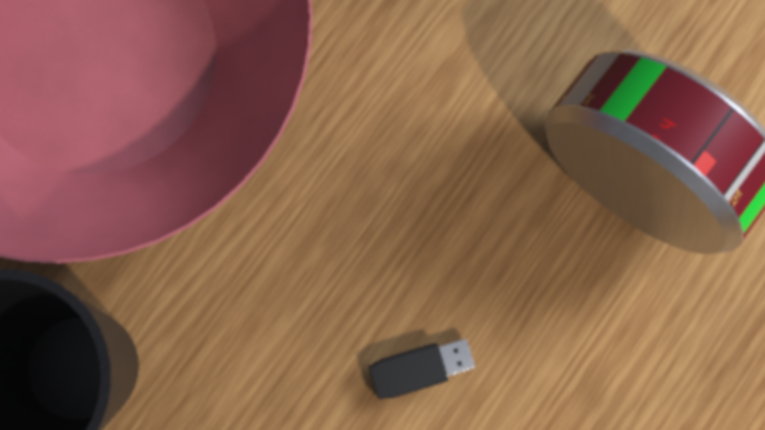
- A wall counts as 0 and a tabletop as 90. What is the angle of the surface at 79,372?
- approximately 90°
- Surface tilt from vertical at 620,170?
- approximately 0°
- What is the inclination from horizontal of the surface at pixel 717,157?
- approximately 12°
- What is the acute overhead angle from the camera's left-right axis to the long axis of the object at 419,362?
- approximately 17°
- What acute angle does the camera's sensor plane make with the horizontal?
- approximately 9°
